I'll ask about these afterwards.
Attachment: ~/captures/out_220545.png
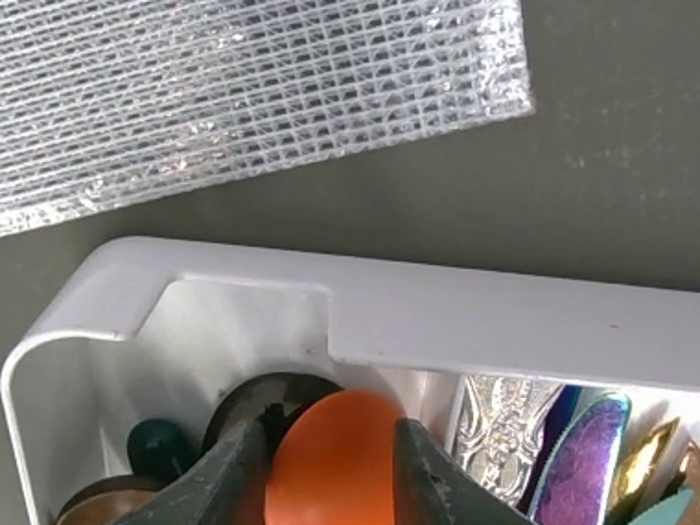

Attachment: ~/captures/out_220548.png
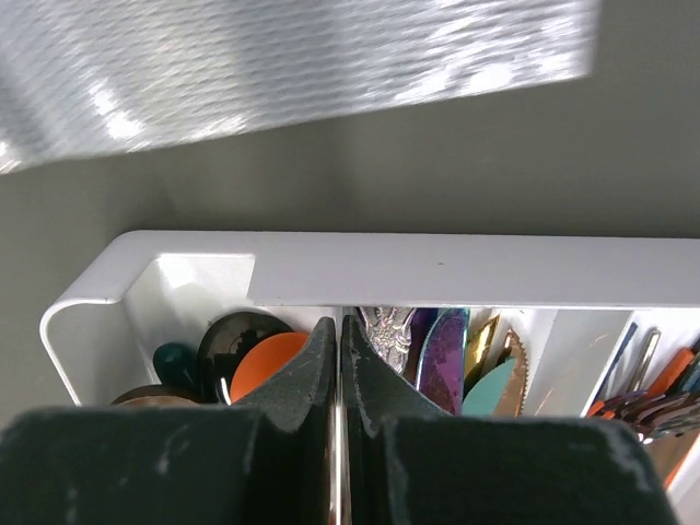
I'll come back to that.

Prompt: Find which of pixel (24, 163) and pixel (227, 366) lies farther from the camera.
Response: Pixel (227, 366).

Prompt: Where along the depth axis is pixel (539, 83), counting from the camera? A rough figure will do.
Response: 115 mm.

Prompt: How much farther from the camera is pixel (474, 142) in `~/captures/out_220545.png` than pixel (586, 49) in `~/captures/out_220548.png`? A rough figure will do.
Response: 29 mm.

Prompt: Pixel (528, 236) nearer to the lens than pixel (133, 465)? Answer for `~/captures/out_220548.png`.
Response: Nope.

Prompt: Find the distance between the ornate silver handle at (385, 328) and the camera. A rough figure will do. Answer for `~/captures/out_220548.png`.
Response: 144 mm.

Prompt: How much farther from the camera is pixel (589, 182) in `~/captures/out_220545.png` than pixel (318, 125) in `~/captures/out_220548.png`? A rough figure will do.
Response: 21 mm.

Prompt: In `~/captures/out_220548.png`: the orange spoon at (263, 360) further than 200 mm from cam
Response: Nope.

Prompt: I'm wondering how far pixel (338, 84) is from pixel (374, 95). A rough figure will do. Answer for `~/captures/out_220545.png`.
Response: 7 mm.

